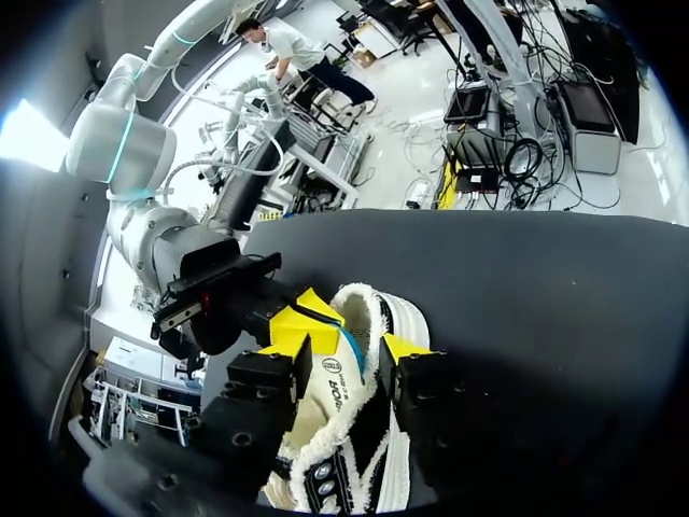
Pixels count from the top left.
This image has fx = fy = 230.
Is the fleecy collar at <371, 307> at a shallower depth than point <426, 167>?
Yes
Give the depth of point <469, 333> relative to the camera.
Estimated at 13.3 cm.
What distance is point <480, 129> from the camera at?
66.7 cm or so.
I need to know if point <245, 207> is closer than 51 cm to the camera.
No
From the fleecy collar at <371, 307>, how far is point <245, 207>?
That's roughly 115.7 cm.
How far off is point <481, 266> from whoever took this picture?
14.4 cm from the camera.
